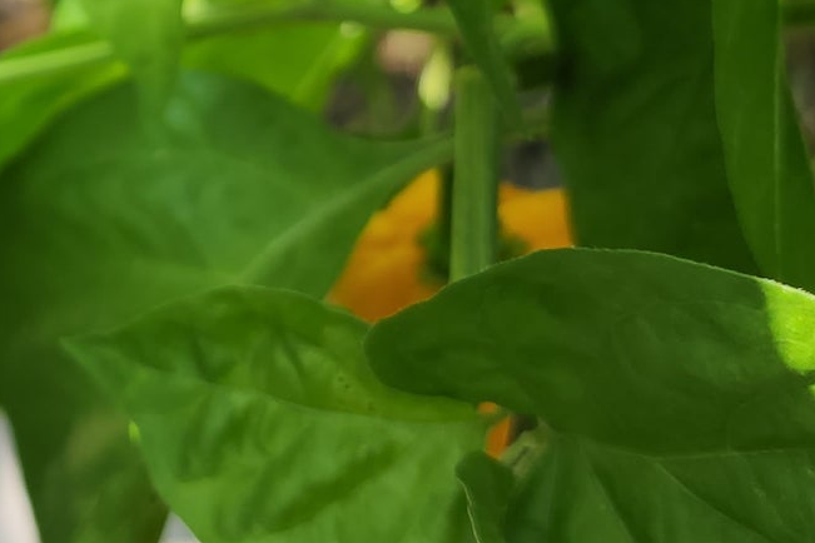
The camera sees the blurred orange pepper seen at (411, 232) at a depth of 37.6 centimeters.
